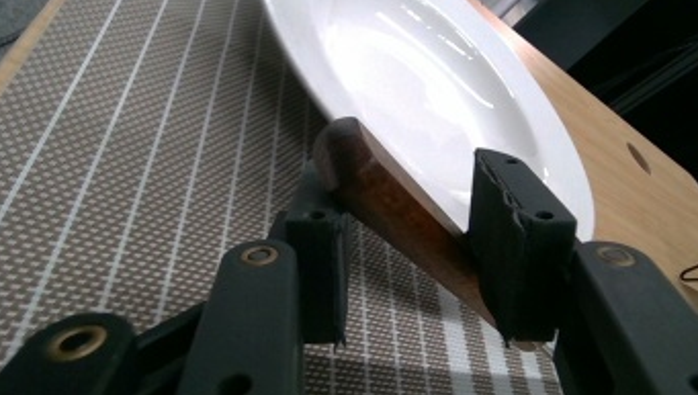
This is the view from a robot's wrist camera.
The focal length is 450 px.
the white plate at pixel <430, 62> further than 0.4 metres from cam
no
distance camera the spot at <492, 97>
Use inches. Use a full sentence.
From where the picture was taken, the spot at <492, 97> is about 10.8 inches away.
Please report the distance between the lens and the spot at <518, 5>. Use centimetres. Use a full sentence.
The camera sees the spot at <518, 5> at a depth of 213.9 centimetres.
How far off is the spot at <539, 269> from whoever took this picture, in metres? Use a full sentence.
The spot at <539, 269> sits 0.077 metres from the camera.
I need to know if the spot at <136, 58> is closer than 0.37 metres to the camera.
yes
